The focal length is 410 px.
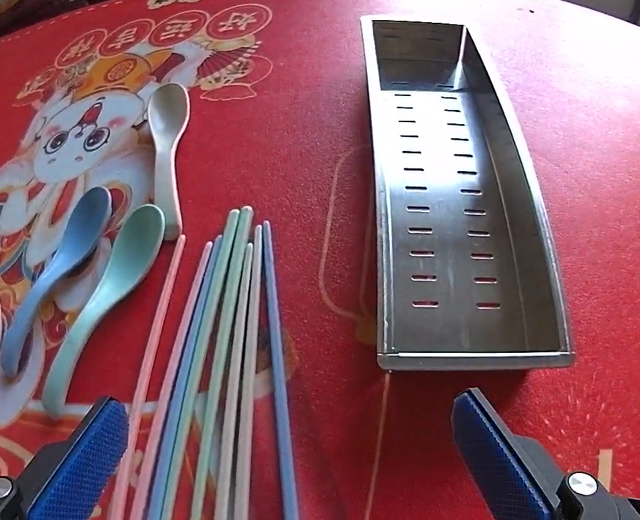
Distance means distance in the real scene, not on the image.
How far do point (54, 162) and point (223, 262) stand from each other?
8.54 inches

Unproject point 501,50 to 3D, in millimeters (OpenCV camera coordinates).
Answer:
(179, -204, 339)

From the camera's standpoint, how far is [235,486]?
0.180 meters

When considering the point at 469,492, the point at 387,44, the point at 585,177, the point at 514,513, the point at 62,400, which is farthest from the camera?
the point at 387,44

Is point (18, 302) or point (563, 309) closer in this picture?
point (563, 309)

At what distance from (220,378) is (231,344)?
0.065 ft

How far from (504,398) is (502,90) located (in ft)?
0.649

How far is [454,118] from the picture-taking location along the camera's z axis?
0.293 meters

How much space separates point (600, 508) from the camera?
2.24 inches

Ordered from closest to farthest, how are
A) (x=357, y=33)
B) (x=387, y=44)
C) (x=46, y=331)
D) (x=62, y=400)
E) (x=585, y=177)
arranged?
1. (x=62, y=400)
2. (x=46, y=331)
3. (x=585, y=177)
4. (x=387, y=44)
5. (x=357, y=33)

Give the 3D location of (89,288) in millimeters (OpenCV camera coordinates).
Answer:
(-153, 17, 246)

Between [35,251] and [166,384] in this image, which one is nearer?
[166,384]

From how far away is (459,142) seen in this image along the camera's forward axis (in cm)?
28.0

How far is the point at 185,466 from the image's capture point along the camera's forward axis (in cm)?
18.8

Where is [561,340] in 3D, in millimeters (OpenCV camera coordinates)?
(115, 35, 169)

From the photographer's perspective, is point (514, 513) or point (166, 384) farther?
point (166, 384)

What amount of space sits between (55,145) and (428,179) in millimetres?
329

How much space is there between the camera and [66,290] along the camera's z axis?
0.811 feet

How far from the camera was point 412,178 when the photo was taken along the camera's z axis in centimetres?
26.6

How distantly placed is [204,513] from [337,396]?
0.093m

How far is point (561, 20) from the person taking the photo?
1.230 feet

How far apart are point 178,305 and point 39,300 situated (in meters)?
0.098

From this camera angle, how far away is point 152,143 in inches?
12.04
